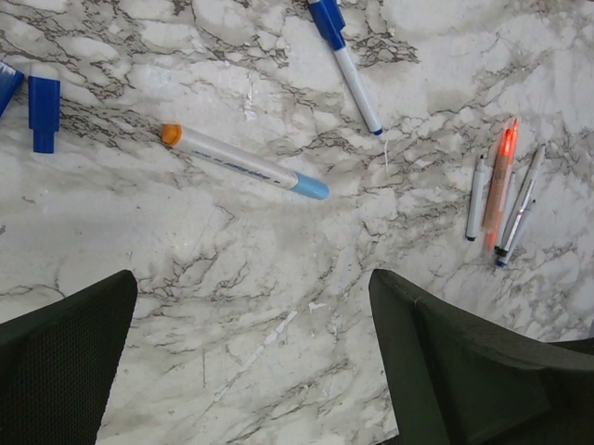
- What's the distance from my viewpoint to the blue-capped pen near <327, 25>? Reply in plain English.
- 25.2 centimeters from the camera.
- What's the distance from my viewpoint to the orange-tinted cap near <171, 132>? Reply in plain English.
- 22.1 centimeters from the camera.
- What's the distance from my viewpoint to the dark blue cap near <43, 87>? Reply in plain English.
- 18.2 centimeters from the camera.
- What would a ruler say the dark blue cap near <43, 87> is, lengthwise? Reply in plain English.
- Looks like 3.4 centimeters.
